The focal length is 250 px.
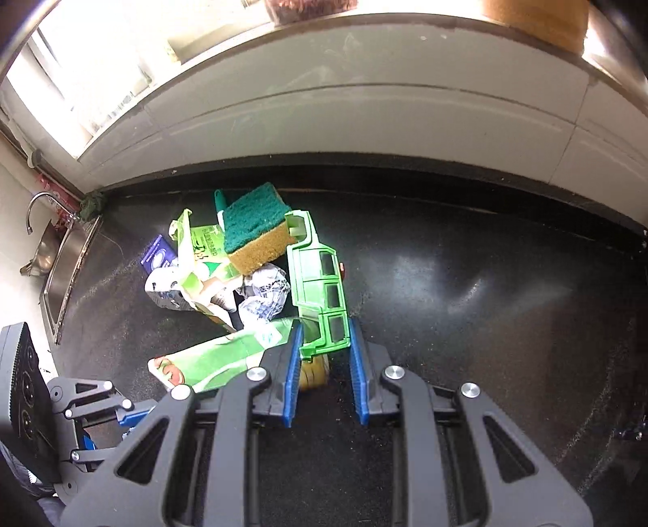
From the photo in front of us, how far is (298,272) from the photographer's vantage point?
118mm

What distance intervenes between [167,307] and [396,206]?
0.269 metres

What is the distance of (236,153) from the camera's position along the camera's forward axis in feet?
0.862

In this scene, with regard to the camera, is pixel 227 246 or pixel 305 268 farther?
pixel 227 246

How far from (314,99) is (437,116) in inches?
3.93

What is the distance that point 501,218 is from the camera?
19.7cm

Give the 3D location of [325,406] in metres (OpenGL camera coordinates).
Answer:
(0.000, -0.110, -0.172)

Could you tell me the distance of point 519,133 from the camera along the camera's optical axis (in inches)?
5.08

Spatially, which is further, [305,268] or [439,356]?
[439,356]

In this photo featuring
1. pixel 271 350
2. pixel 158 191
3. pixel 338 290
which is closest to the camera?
pixel 271 350

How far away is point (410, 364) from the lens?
0.561ft

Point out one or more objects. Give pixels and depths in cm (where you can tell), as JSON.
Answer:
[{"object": "green plastic toy truck", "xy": [320, 283], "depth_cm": 11.3}, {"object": "tap", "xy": [56, 199]}, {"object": "window ledge", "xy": [283, 24]}, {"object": "steel sink", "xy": [60, 259]}]

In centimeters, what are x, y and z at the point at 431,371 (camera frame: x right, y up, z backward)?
(8.0, -8.0, -16.4)

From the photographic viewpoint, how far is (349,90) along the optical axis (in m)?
0.156

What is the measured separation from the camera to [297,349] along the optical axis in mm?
96

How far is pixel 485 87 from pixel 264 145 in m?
0.220

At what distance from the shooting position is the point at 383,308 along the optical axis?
19.5cm

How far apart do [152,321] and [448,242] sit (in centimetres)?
34.6
